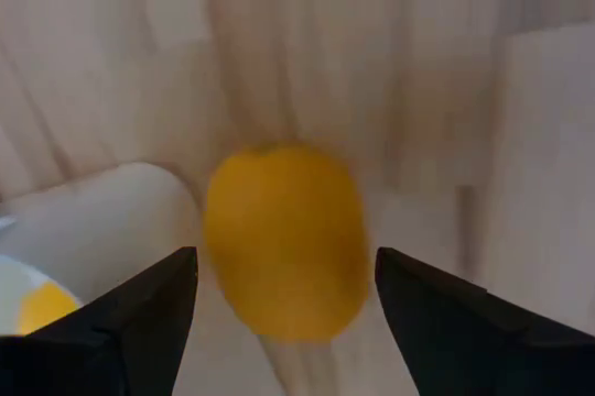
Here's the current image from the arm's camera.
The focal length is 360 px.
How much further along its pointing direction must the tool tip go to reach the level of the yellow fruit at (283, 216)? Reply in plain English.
The forward offset of the yellow fruit at (283, 216) from the gripper's fingertips along the gripper's pointing direction is 1.0 in.

